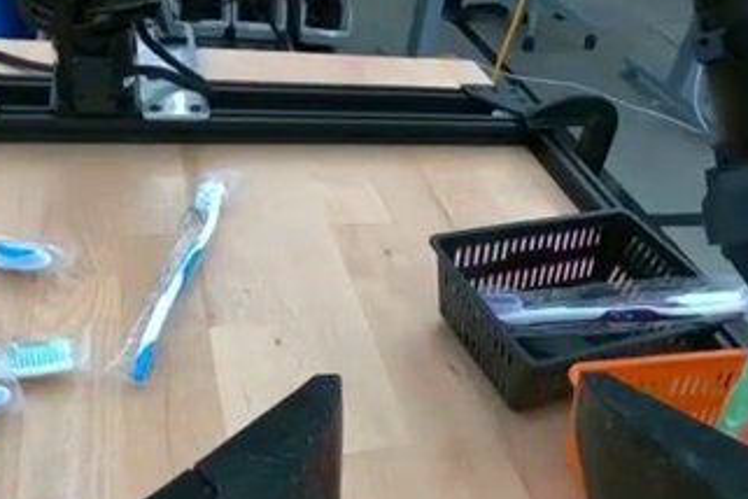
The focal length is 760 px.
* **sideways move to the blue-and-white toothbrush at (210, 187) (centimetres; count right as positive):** -13.2
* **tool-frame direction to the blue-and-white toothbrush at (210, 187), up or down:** down
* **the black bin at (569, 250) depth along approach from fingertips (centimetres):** 37.0
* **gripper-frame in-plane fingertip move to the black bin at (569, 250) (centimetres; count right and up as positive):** +11.0, -10.3
